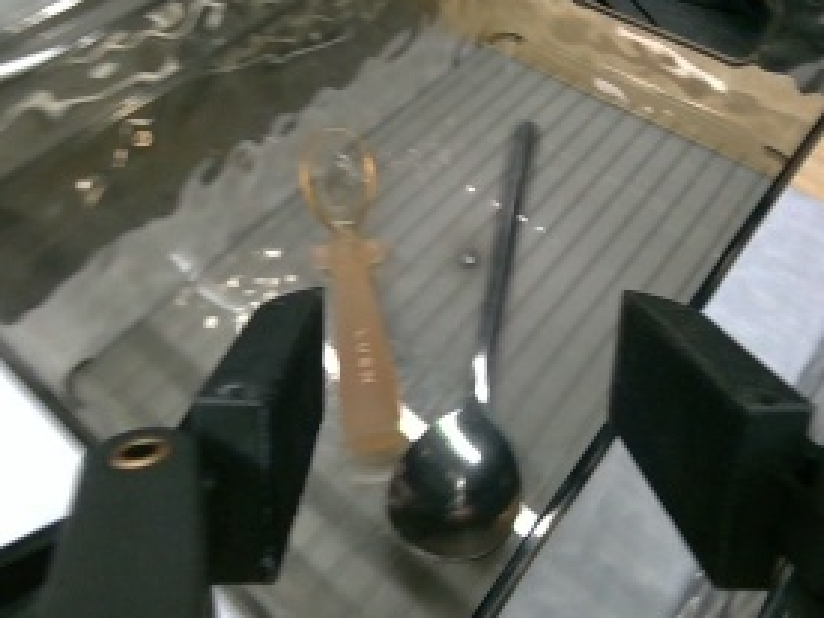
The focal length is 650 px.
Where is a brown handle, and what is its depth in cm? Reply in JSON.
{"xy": [368, 374], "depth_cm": 21.2}
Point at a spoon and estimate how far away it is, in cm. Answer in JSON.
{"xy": [455, 476], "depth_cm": 17.4}
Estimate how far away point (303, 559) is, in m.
0.181
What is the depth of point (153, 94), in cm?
22.9
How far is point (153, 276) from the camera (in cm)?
23.8
